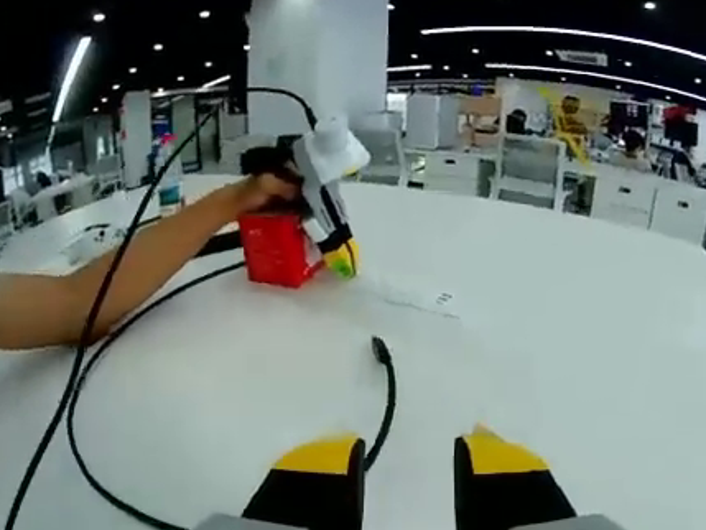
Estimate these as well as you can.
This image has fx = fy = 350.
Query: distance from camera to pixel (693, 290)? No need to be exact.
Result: 35 centimeters
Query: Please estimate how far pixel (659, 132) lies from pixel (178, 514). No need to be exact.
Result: 554 centimeters
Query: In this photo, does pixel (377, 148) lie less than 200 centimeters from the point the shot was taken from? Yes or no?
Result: no
